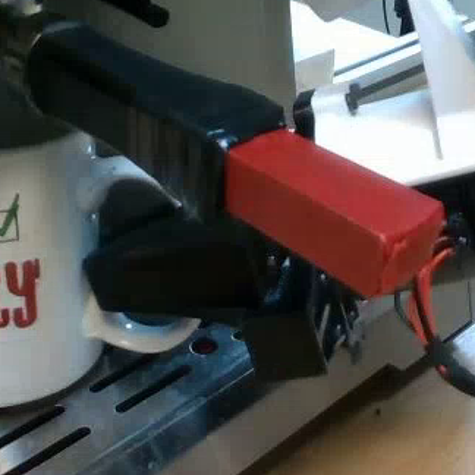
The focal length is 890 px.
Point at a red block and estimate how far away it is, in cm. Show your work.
Position in the image: (334, 214)
Edges: (224, 165), (430, 262)
Size in pixels = sqrt((430 - 224)^2 + (262 - 165)^2) = 228 px
True size: about 5.0 cm
Depth = focal length * true size / size in pixels = 890 * 5.0 / 228 = 19.5 cm
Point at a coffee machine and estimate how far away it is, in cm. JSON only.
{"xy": [210, 31], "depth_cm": 39.2}
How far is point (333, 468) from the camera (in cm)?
38.0
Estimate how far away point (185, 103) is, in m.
0.205
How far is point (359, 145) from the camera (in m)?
0.260
